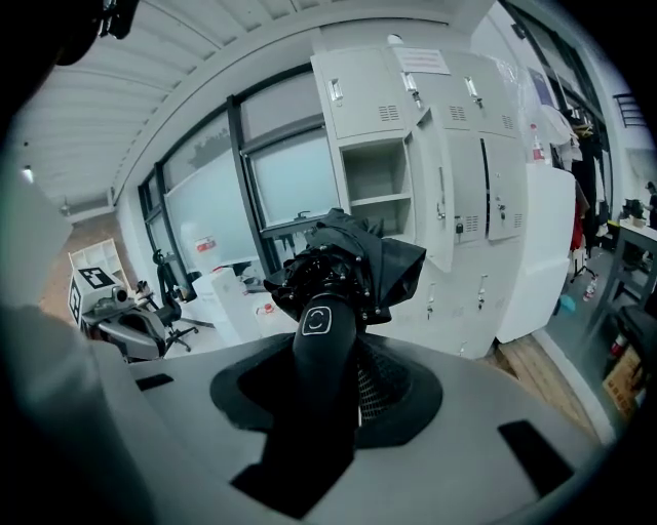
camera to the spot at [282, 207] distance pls 54.9 in.
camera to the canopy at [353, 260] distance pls 4.5 in.
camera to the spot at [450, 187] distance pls 11.2 in.
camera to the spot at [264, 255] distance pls 59.1 in.
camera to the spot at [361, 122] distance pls 18.0 in.
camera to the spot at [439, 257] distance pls 14.9 in.
